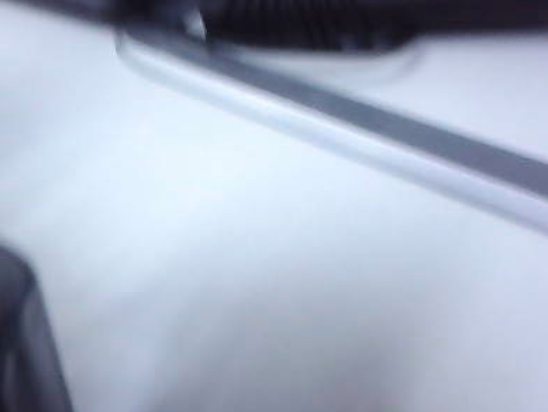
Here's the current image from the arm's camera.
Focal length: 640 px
For this photo, is point <320, 222> or point <231, 33> closer to the camera?
Should be point <320, 222>.
How far away does point <297, 21> sit from the point where this was shot?
Point <297, 21> sits about 10.0 in away.
What's the additional depth of point <364, 209> compared with point <279, 332>?
About 1.3 in further away.
Where along the depth axis is point <523, 41>, counting from the camera?
It's roughly 10.5 in from the lens.
Estimate the distance that separates point <297, 21> and point <364, 209>.
Looks like 3.6 in.
